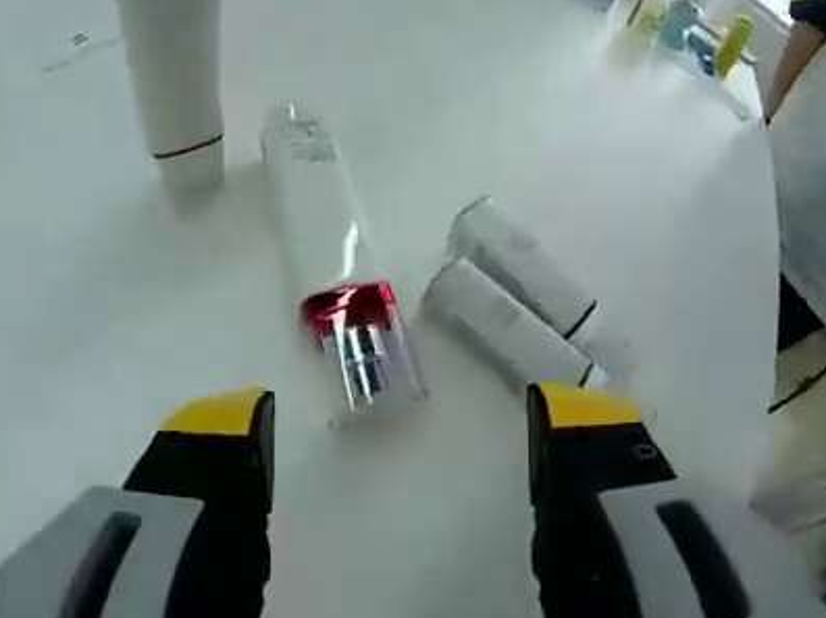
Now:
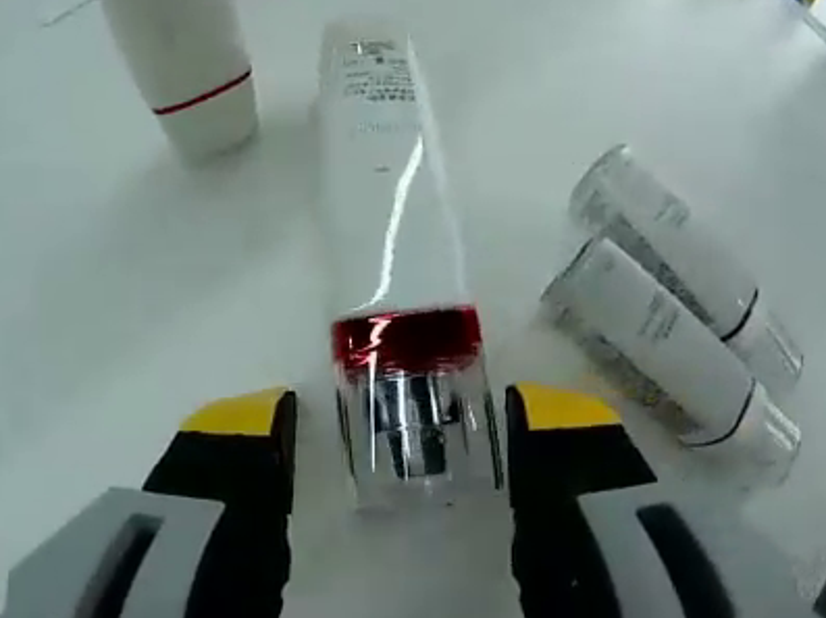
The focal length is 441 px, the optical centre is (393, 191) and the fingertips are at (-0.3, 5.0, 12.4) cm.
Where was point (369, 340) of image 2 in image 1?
[336, 304]
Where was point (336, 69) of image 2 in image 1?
[280, 139]
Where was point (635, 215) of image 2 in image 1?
[489, 244]
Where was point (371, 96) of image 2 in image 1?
[306, 159]
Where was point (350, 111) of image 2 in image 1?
[293, 168]
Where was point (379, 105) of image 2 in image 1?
[312, 165]
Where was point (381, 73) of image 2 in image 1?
[311, 143]
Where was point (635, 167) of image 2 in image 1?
[495, 211]
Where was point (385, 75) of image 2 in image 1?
[314, 145]
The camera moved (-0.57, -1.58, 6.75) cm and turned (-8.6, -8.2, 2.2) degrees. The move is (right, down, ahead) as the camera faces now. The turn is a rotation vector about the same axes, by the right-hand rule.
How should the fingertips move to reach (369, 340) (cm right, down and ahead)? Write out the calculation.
Match in image 1: (336, 304)
Lens distortion: small
Without the rotation = (336, 304) rotated by (8.6, 8.2, -2.2) degrees = (403, 236)
Shift in y = 236 - 340 = -104 px
Pixels from centre = 236 - 191 = 45 px
Depth = (focal length * move down - pixels from centre * move ahead) / shift = (441 * (-1.58) - 45 * 6.75) / (-104) = (-696.78 - 303.75) / (-104) = -1000.53 / (-104) = 9.6 cm
Right of the camera ≈ -0.5 cm
Down from the camera ≈ 3.4 cm
From the fingertips = (right, down, depth) - fingertips = (-0.5, 3.4, 9.6) - (-0.3, 5.0, 12.4) = (-0.2, -1.6, -2.8) cm
Between the fingers? maybe
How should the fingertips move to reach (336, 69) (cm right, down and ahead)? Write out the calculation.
Match in image 1: (280, 139)
Lens distortion: small
Without the rotation = (280, 139) rotated by (8.6, 8.2, -2.2) degrees = (340, 76)
Shift in y = 76 - 69 = 7 px, too small to triangulate
Depth by eye ≈ 14.8 cm
Right of the camera = (x - centre x) * depth / focal length = (336 - 393) * 14.8 / 441 = -1.9 cm
Down from the camera = (y - centre y) * depth / focal length = (69 - 191) * 14.8 / 441 = -4.1 cm
From the fingertips = (right, down, depth) - fingertips = (-1.9, -4.1, 14.8) - (-0.3, 5.0, 12.4) = (-1.6, -9.1, 2.4) cm
Between the fingers? no
